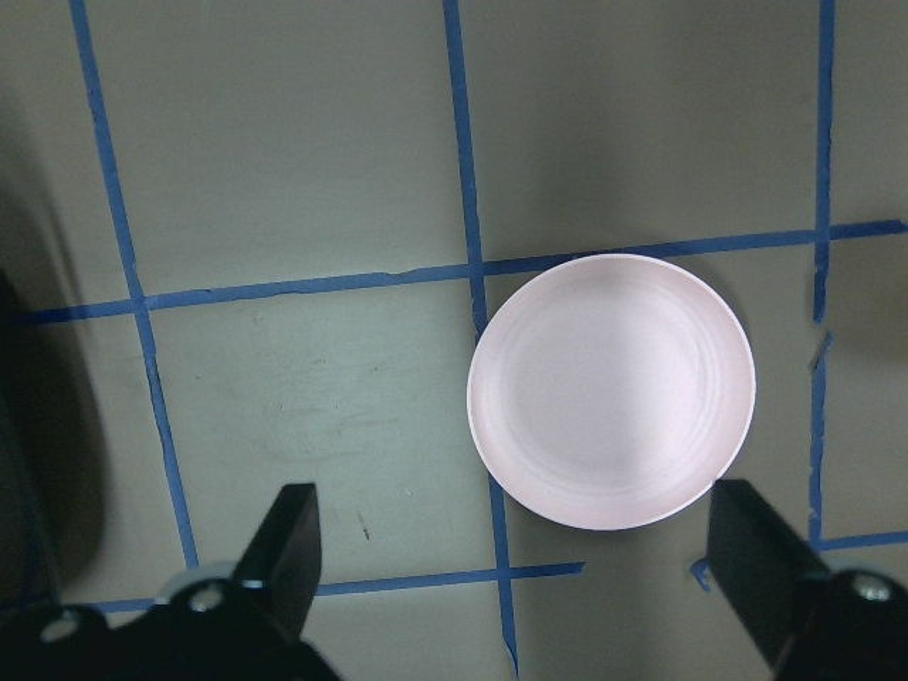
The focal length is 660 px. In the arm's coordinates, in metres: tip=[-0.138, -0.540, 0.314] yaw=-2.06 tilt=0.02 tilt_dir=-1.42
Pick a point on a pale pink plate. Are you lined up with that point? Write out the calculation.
Pale pink plate: pixel (613, 383)
Going straight down, the gripper lands at: (486, 305)
Gap right in the picture ≈ 0.091 m
Gap up in the picture ≈ -0.058 m
Picture right, in the arm's axes = (cos(yaw), sin(yaw)) = (cos(-2.06), sin(-2.06)) = (-0.470, -0.883)
Picture up, in the arm's axes = (-sin(yaw), cos(yaw)) = (0.883, -0.470)
Move = gap right * picture right + gap up * picture up = 0.091 * (-0.470, -0.883) + (-0.058) * (0.883, -0.470) = (-0.094, -0.053) m
Goal = tip + move = (-0.138, -0.540) + (-0.094, -0.053) = (-0.232, -0.593) m
Distance to move = sqrt((-0.094)^2 + (-0.053)^2) = 0.108 m
Lined up (within 0.02 m)? 0.108 >= 0.02, so no
